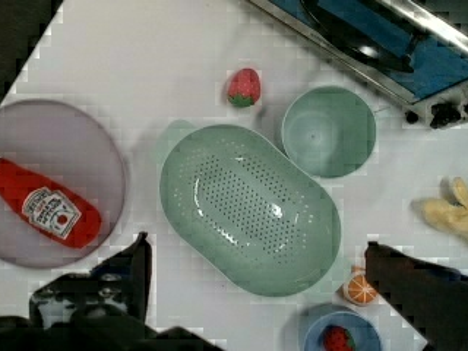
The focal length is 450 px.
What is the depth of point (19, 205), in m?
0.483
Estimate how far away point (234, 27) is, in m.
0.527
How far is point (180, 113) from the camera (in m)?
0.525
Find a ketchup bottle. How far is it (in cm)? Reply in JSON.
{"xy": [57, 212], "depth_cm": 48.2}
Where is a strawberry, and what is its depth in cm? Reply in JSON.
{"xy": [243, 92], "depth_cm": 50.1}
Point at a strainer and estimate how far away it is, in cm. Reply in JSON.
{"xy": [215, 198], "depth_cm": 46.3}
